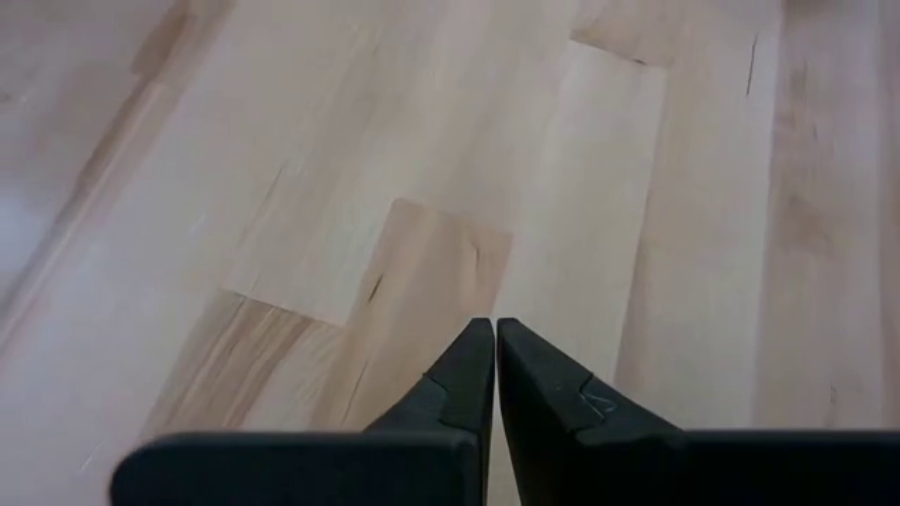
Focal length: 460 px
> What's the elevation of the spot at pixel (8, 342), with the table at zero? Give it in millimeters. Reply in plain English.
It's 0 mm up.
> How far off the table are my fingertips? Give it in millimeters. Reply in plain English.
I'd estimate 38 mm.
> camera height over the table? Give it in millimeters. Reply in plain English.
The camera is at 147 mm.
